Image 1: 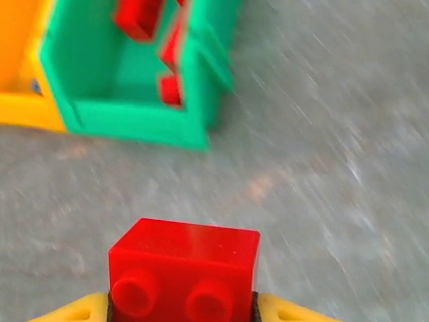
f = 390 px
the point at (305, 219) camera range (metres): 0.25
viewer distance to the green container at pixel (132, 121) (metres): 0.27
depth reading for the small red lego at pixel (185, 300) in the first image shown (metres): 0.08
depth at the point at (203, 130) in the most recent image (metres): 0.25
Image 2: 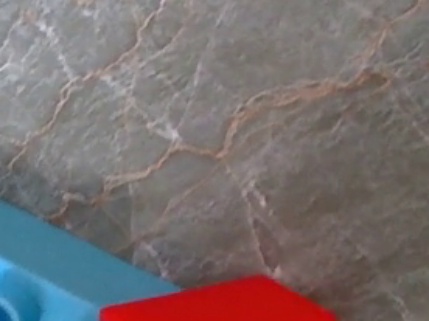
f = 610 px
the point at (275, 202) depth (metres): 0.11
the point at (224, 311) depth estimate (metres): 0.09
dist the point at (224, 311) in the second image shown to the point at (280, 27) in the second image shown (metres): 0.05
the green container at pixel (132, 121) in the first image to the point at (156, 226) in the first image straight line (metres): 0.18
